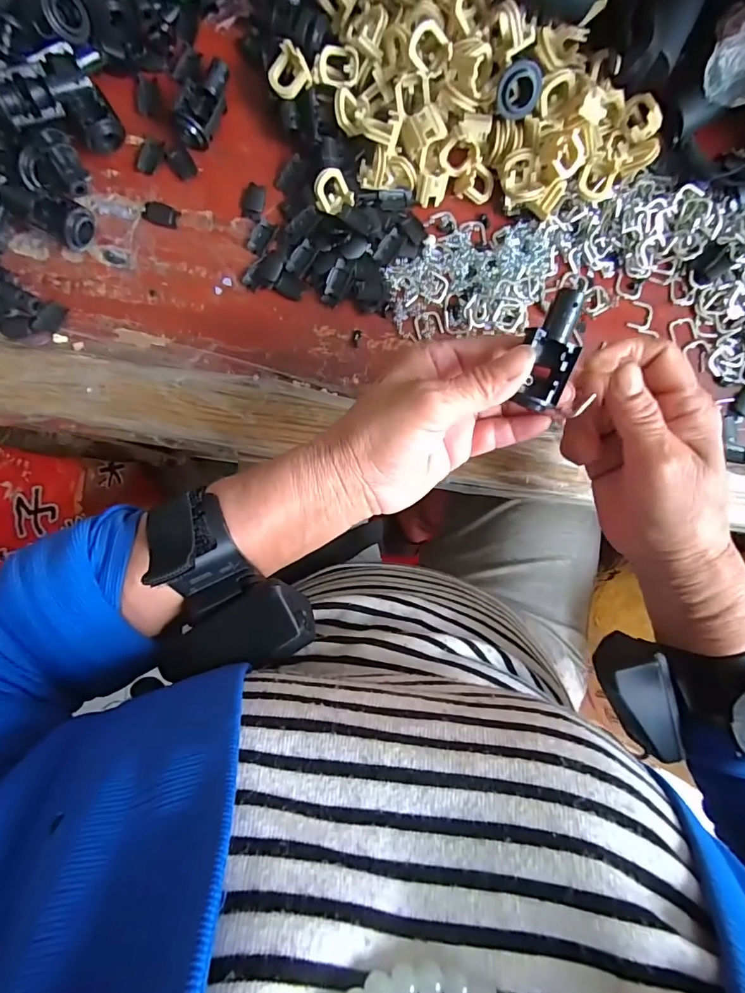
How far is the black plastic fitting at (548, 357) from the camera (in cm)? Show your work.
Opposite edges: (564, 288), (539, 412)
Actual size: about 5.9 cm
Apparent size = sqrt((564 - 539)^2 + (412 - 288)^2) = 126 px
Focal length: about 470 px
Distance from the camera = focal length * actual size / apparent size = 470 * 5.9 / 126 = 22.0 cm
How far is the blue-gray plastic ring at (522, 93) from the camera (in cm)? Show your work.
Opposite edges: (520, 58), (520, 120)
Actual size: about 3.7 cm
Apparent size = 120 - 58 = 62 px
Distance from the camera = focal length * actual size / apparent size = 470 * 3.7 / 62 = 28.0 cm
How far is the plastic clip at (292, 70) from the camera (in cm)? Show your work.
Opposite edges: (279, 44), (311, 84)
Actual size: about 3.3 cm
Apparent size = sqrt((311 - 279)^2 + (84 - 44)^2) = 51 px
Distance from the camera = focal length * actual size / apparent size = 470 * 3.3 / 51 = 30.4 cm
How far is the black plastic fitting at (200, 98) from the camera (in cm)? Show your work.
Opposite edges: (221, 59), (185, 146)
Actual size: about 6.1 cm
Apparent size = sqrt((221 - 185)^2 + (146 - 59)^2) = 94 px
Distance from the camera = focal length * actual size / apparent size = 470 * 6.1 / 94 = 30.5 cm
